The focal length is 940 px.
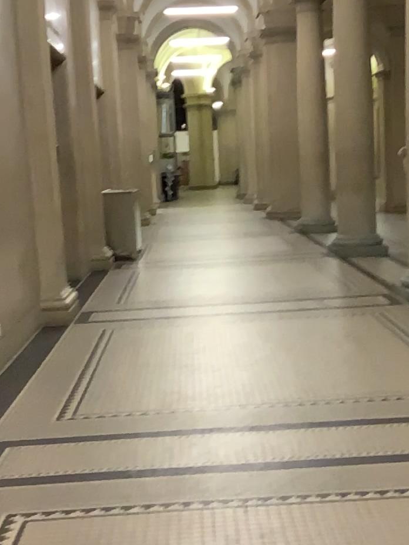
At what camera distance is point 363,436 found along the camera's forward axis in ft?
14.9

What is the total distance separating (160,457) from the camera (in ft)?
14.3

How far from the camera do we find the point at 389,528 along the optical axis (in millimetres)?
3442

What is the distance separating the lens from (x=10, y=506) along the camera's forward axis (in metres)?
3.86

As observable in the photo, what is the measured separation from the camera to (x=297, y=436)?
181 inches

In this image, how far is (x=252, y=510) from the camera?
12.1 ft

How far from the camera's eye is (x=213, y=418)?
4925 mm
